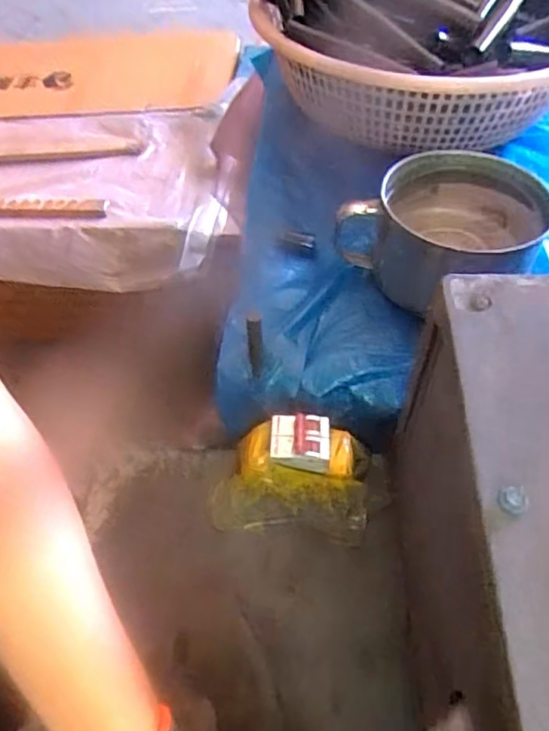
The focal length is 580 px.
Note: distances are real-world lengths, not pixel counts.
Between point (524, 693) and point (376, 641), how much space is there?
0.703 ft

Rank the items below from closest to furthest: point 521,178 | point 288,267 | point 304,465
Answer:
point 304,465 → point 521,178 → point 288,267

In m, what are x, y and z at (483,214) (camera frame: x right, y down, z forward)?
(0.191, -0.139, 0.522)

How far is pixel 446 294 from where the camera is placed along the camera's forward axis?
1.042ft

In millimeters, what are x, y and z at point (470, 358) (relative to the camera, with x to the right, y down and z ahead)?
(98, -4, 294)

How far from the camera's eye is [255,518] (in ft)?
1.577

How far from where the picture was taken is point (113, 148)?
4.458ft

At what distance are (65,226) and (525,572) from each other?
116.0 centimetres

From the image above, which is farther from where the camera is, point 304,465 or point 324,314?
point 324,314

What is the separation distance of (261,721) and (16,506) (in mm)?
226

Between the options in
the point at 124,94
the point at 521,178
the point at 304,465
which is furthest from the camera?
the point at 124,94

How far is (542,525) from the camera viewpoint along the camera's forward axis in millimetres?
245

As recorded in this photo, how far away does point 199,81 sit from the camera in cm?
145.8

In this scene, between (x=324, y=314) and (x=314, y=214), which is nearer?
(x=324, y=314)

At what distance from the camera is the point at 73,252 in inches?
46.83

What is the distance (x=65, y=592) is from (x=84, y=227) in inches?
40.41

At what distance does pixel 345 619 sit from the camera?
0.431 metres

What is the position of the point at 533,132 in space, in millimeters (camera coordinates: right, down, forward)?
(305, -276, 667)

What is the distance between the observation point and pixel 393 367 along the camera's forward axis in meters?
0.469

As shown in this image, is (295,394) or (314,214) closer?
(295,394)

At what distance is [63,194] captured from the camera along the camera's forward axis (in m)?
1.308

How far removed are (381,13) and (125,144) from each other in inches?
36.53

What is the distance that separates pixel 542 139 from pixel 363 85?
0.251 meters
